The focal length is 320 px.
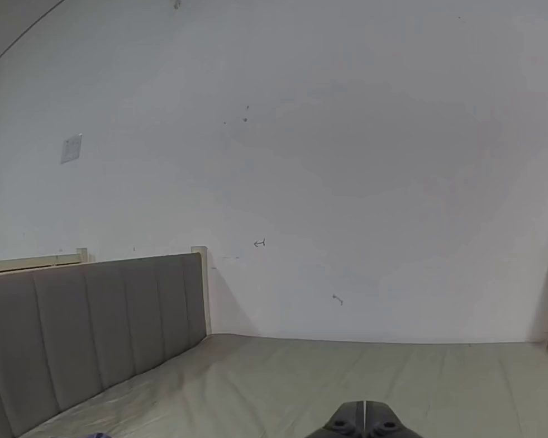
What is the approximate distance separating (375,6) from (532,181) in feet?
3.492

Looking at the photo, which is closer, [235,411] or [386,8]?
[235,411]

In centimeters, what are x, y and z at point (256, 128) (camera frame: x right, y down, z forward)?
(-9.1, -39.7, 138.7)

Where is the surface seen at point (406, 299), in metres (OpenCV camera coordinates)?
(0.504, 0.310, 1.118)

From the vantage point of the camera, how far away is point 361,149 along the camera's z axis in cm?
122.4

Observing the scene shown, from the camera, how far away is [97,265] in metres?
0.843

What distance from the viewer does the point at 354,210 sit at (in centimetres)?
121.5

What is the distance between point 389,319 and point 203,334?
78.9cm

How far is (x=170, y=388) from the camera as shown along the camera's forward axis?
79.1 cm

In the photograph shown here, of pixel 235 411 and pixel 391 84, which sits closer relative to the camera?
pixel 235 411

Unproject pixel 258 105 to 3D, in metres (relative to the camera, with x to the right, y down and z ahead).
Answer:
(-0.089, -0.504, 1.394)

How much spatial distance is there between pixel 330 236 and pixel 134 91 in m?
1.386

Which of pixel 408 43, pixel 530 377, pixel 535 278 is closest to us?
pixel 530 377

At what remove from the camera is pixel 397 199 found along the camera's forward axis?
3.808 feet

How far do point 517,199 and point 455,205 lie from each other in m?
0.268

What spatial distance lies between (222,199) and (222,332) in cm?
58.8

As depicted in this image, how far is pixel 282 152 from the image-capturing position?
133.5 cm

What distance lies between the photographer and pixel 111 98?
5.719 ft

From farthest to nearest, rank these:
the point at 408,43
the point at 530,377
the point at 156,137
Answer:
1. the point at 156,137
2. the point at 408,43
3. the point at 530,377

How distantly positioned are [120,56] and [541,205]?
2.406 metres

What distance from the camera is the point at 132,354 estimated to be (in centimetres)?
90.2

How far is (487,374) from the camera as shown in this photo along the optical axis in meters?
0.696

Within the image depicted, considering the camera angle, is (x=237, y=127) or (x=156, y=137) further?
(x=156, y=137)
